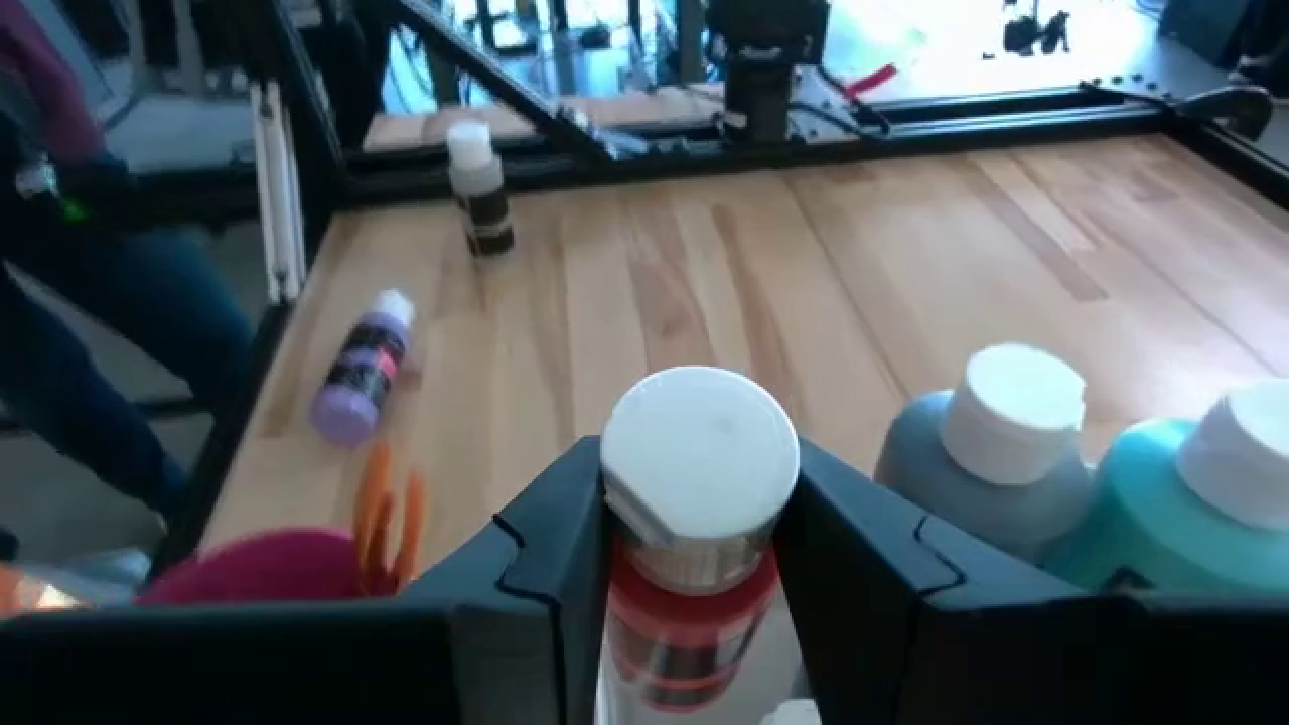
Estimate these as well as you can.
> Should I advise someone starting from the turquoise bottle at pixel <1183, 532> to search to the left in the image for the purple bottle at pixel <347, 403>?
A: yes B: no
A
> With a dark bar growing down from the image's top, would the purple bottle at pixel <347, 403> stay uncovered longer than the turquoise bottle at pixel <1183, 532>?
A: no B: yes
A
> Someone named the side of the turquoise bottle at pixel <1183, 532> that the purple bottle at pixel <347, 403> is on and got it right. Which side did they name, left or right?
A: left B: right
A
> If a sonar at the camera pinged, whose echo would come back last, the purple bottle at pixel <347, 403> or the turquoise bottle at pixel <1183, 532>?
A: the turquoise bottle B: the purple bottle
B
